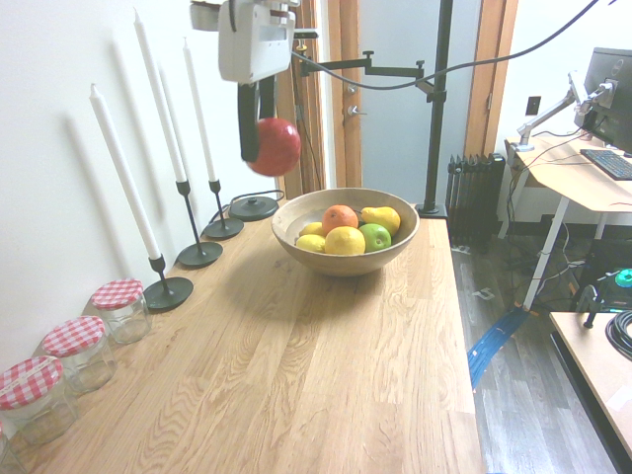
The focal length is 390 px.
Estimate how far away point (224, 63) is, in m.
0.381
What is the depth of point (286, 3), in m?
0.423
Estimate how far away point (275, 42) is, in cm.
45.5
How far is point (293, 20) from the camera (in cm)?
51.1
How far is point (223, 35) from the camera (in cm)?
37.1
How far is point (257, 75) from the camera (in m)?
0.401
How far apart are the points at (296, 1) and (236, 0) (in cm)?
10.0
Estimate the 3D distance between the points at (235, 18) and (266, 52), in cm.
6.7
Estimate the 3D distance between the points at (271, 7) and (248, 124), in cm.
12.7
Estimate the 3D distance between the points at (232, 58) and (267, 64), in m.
0.065
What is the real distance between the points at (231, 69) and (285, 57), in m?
0.167
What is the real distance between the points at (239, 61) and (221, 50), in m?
0.020
